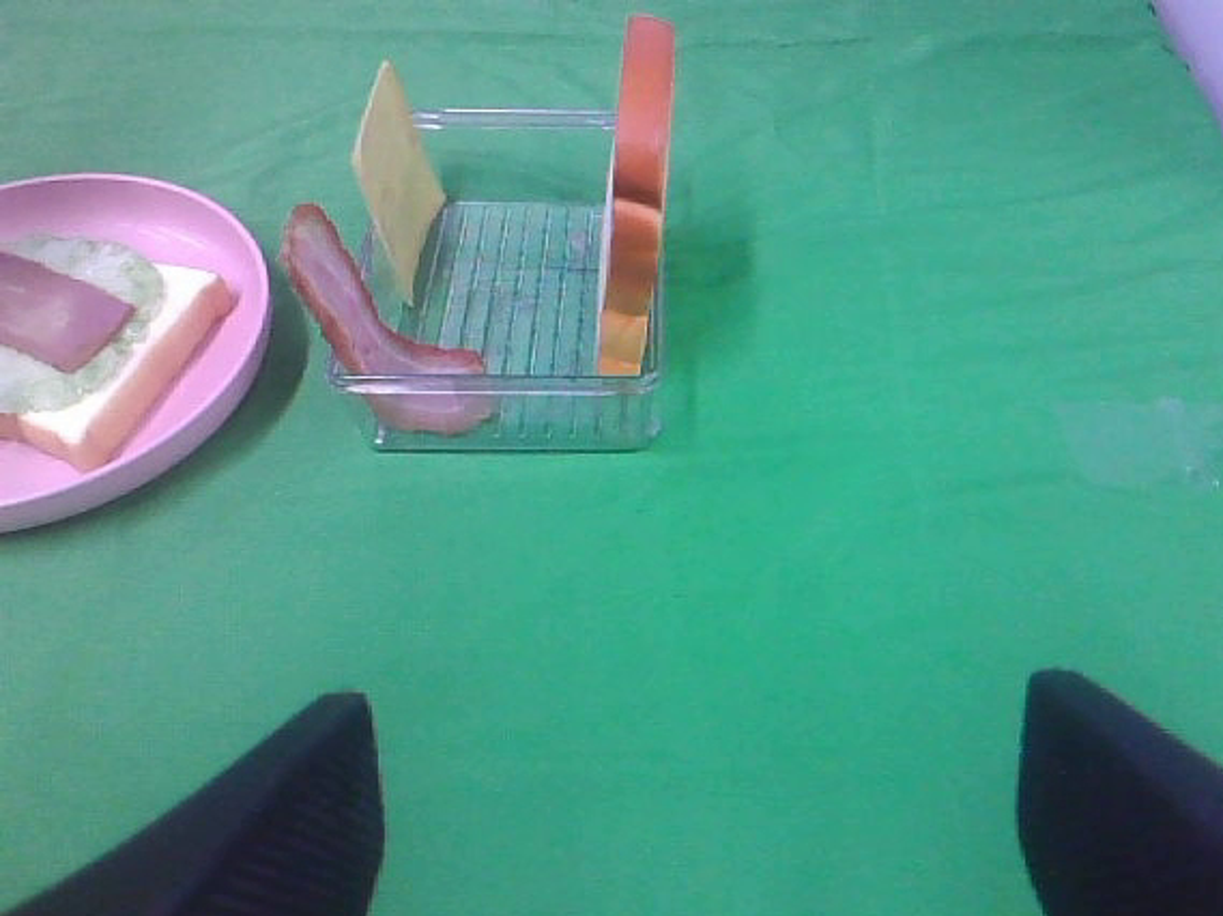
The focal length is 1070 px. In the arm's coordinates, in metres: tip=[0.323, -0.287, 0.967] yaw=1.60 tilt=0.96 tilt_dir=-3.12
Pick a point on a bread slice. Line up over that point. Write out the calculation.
Bread slice: at (82, 435)
Going straight down, the gripper lands: below the picture
Error right in the picture ≈ -0.233 m
Error up in the picture ≈ 0.218 m
Picture right, in the arm's axes = (cos(yaw), sin(yaw)) = (cos(1.60), sin(1.60)) = (-0.029, 1.000)
Picture up, in the arm's axes = (-sin(yaw), cos(yaw)) = (-1.000, -0.029)
Move = error right × picture right + error up × picture up = -0.233 × (-0.029, 1.000) + 0.218 × (-1.000, -0.029) = (-0.211, -0.239) m
New position = tip + move = (0.323, -0.287) + (-0.211, -0.239) = (0.112, -0.526) m
Length of the move = √((-0.211)² + (-0.239)²) = 0.319 m
Already lined up (within 0.02 m)? 0.319 ≥ 0.02, so no
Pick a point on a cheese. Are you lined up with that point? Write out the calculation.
Cheese: at (398, 183)
Going straight down, the gripper lands: below the picture
Error right in the picture ≈ -0.127 m
Error up in the picture ≈ 0.361 m
Picture right, in the arm's axes = (cos(yaw), sin(yaw)) = (cos(1.60), sin(1.60)) = (-0.029, 1.000)
Picture up, in the arm's axes = (-sin(yaw), cos(yaw)) = (-1.000, -0.029)
Move = error right × picture right + error up × picture up = -0.127 × (-0.029, 1.000) + 0.361 × (-1.000, -0.029) = (-0.357, -0.137) m
New position = tip + move = (0.323, -0.287) + (-0.357, -0.137) = (-0.034, -0.424) m
Length of the move = √((-0.357)² + (-0.137)²) = 0.382 m
Lined up (within 0.02 m)? 0.382 ≥ 0.02, so no
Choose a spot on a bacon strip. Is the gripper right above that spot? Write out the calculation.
Bacon strip: at (323, 269)
Going straight down, the gripper lands: below the picture
Error right in the picture ≈ -0.134 m
Error up in the picture ≈ 0.264 m
Picture right, in the arm's axes = (cos(yaw), sin(yaw)) = (cos(1.60), sin(1.60)) = (-0.029, 1.000)
Picture up, in the arm's axes = (-sin(yaw), cos(yaw)) = (-1.000, -0.029)
Move = error right × picture right + error up × picture up = -0.134 × (-0.029, 1.000) + 0.264 × (-1.000, -0.029) = (-0.260, -0.142) m
New position = tip + move = (0.323, -0.287) + (-0.260, -0.142) = (0.063, -0.429) m
Length of the move = √((-0.260)² + (-0.142)²) = 0.296 m
Lined up (within 0.02 m)? 0.296 ≥ 0.02, so no
